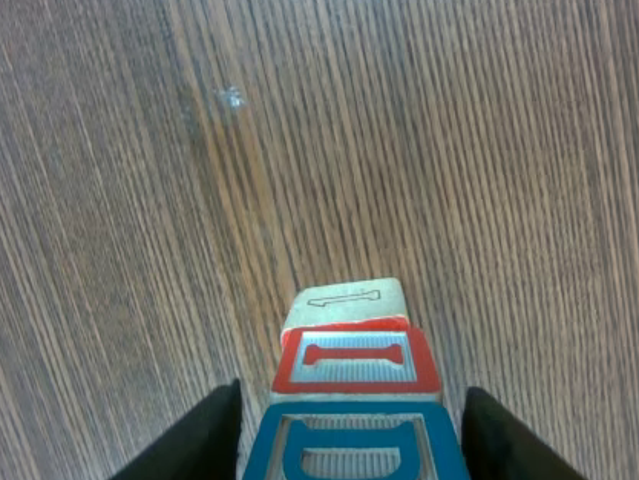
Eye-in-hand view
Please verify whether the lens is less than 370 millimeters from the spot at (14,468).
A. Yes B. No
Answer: A
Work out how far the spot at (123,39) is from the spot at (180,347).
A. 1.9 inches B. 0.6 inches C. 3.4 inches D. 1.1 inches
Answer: C
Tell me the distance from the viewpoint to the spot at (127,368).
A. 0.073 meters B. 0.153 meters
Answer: B
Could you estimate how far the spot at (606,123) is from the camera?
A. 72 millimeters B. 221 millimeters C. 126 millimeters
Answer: C
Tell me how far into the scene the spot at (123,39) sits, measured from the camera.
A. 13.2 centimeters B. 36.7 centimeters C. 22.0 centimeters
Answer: A
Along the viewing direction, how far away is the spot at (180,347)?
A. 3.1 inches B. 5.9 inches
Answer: B
